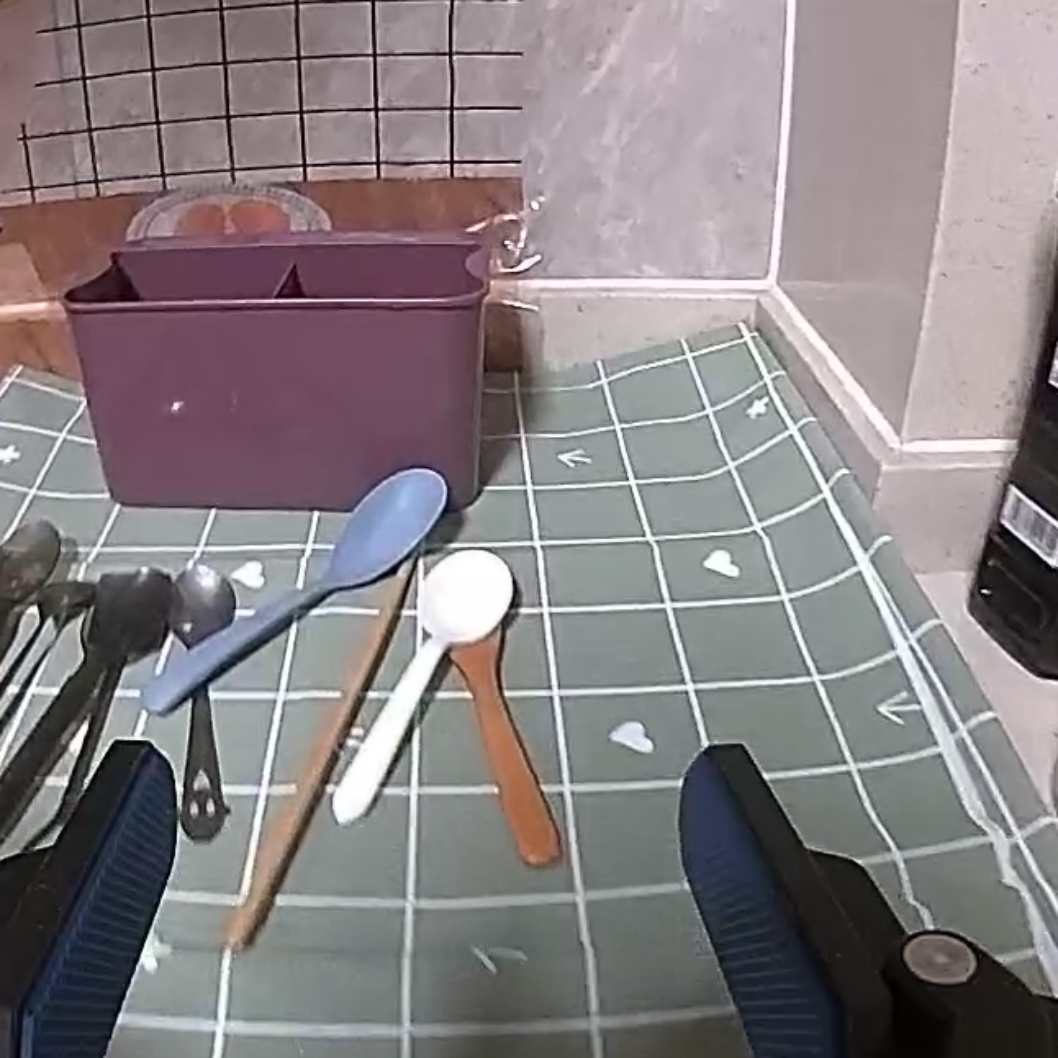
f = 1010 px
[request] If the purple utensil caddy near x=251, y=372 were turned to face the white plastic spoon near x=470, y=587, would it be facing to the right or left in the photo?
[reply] Right.
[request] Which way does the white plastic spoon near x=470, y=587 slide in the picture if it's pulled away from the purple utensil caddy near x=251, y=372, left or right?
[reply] Right.
